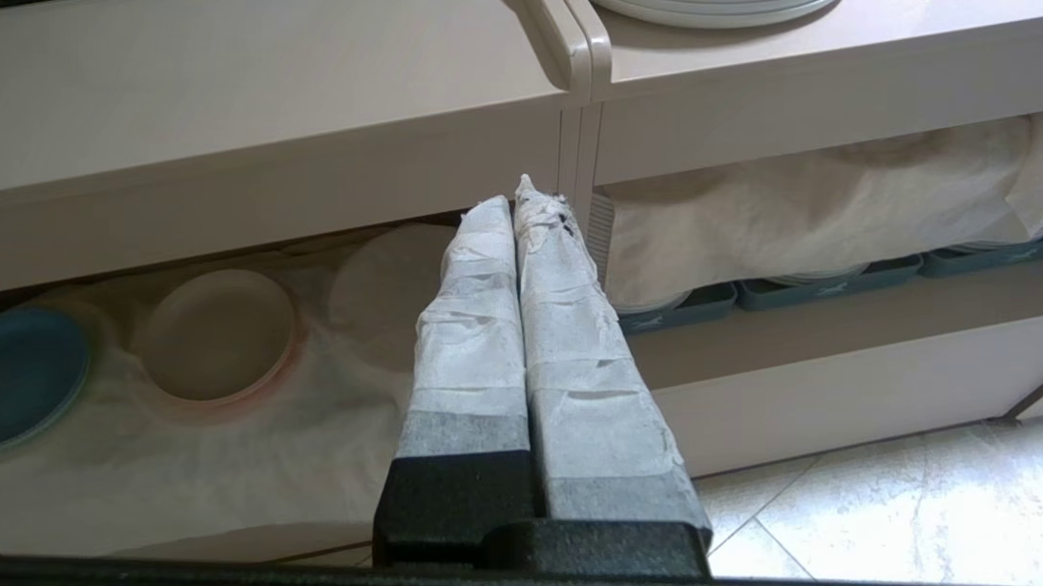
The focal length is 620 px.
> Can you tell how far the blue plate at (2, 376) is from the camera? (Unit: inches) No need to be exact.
About 31 inches.
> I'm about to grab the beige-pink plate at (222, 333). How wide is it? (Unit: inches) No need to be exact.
Somewhere near 8 inches.
